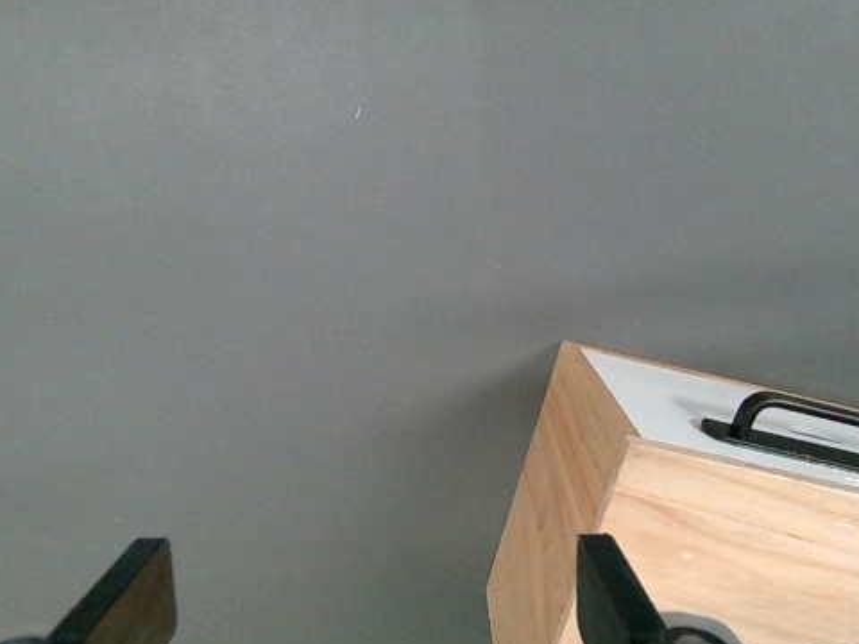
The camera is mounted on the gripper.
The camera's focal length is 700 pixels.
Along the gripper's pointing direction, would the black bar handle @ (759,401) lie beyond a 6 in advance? yes
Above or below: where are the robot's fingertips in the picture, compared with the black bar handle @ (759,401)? below
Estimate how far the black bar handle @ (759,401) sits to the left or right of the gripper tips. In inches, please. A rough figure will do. right by 9 in
